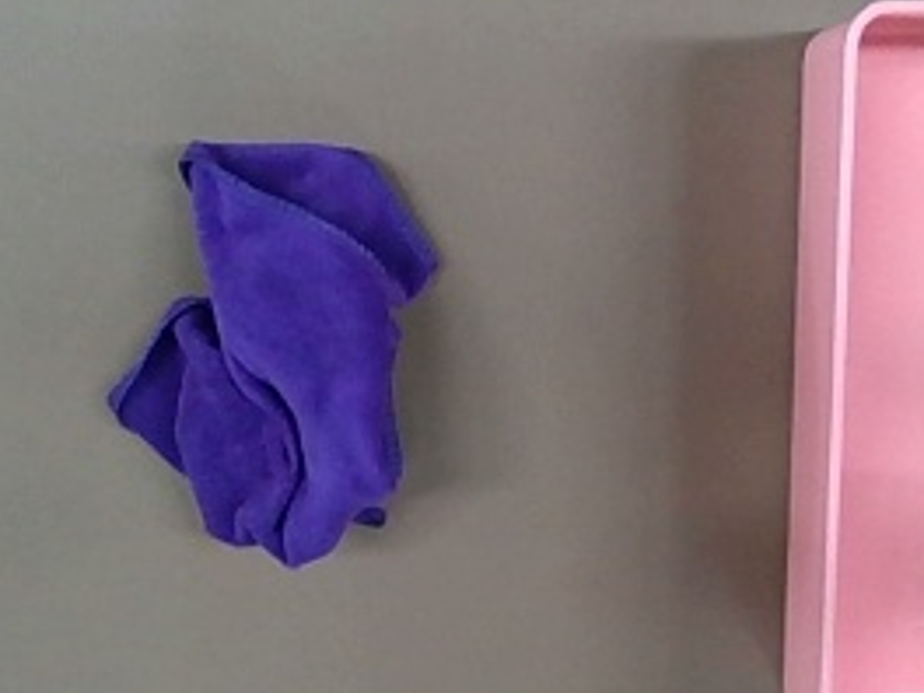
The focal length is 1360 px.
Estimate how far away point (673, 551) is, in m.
0.60
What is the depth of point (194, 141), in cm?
54.7
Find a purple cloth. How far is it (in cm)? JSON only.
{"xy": [257, 393], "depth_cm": 52.3}
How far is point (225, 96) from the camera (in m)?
0.54
